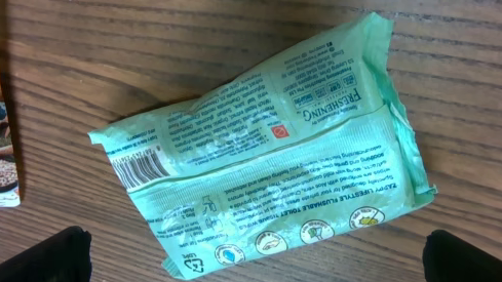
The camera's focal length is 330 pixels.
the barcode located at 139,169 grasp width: 13 mm
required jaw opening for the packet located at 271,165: 68 mm
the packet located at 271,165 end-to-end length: 111 mm
